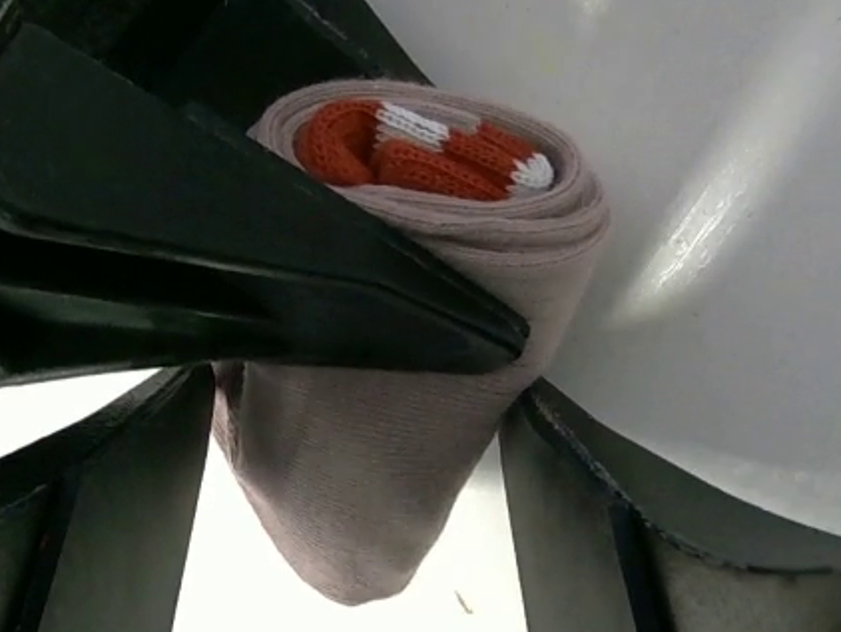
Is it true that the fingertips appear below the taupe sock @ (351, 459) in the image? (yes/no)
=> no
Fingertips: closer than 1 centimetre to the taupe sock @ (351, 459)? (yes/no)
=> no
